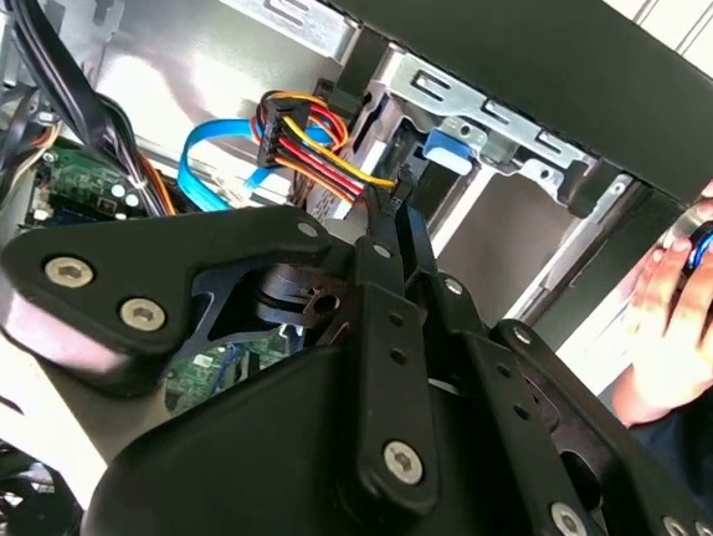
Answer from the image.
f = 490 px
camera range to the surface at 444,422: 0.089 meters
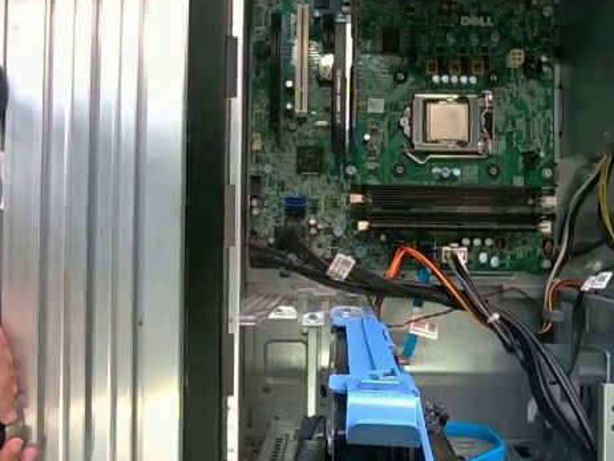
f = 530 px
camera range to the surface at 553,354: 0.363 meters
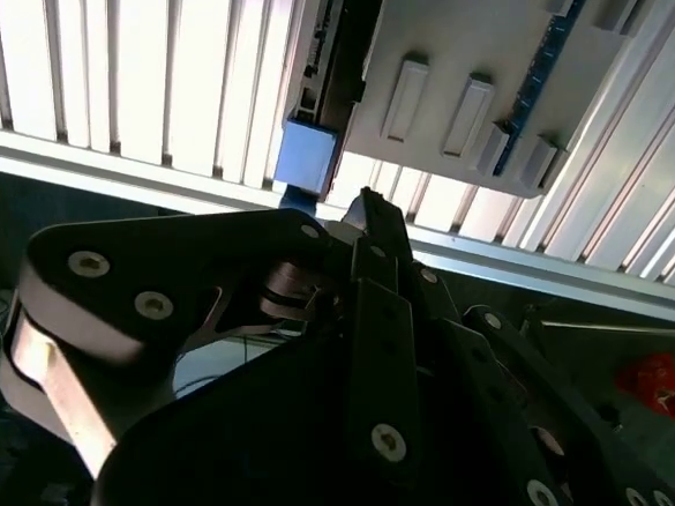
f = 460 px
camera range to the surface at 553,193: 0.360 meters
